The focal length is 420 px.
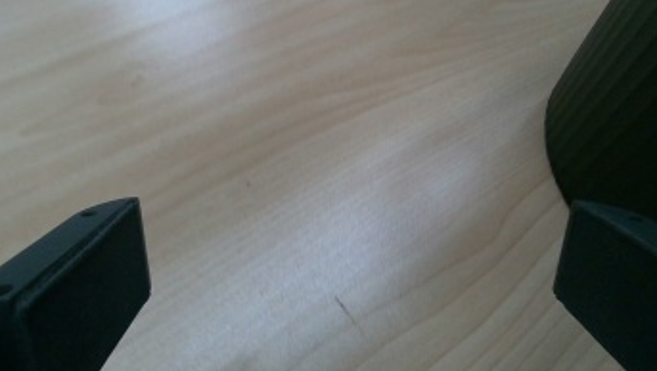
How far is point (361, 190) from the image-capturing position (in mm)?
196

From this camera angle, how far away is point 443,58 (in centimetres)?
24.4

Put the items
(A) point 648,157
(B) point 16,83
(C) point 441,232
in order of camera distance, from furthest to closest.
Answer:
(B) point 16,83
(C) point 441,232
(A) point 648,157

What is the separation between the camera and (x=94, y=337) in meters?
0.07

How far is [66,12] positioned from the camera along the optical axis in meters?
0.25

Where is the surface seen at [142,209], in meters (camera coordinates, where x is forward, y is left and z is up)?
(0.184, 0.084, -0.011)

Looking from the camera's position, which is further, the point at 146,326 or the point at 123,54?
the point at 123,54

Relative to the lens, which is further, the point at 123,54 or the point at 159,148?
the point at 123,54

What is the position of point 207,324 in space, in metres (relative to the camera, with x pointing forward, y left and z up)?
(0.161, 0.048, -0.055)

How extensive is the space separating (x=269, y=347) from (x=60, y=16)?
233mm

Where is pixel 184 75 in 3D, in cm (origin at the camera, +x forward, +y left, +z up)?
(22.7, 7.9, 6.0)

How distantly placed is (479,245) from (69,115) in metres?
0.21

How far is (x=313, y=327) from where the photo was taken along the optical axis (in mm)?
162

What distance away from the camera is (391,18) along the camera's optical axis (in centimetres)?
26.0

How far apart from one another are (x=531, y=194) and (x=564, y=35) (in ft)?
0.41

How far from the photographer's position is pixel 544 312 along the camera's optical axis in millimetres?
170

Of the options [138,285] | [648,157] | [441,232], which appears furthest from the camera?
[441,232]

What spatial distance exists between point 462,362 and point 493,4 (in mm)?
223

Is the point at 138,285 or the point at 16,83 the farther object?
the point at 16,83

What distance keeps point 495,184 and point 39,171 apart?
0.711 ft

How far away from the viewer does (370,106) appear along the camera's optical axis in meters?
0.22

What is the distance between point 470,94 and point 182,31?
0.17 m

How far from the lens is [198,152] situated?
201 millimetres
